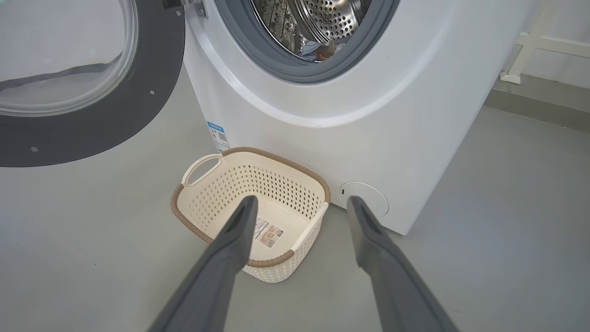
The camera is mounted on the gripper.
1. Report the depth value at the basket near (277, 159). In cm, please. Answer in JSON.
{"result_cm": 49.1}
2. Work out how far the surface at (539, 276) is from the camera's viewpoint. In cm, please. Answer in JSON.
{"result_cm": 40.3}
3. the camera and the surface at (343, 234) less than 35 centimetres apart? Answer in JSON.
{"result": false}
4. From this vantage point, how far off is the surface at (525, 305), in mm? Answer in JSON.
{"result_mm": 370}
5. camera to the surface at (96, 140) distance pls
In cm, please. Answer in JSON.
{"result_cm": 40.2}
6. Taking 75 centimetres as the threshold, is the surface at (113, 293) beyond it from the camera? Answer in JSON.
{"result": false}
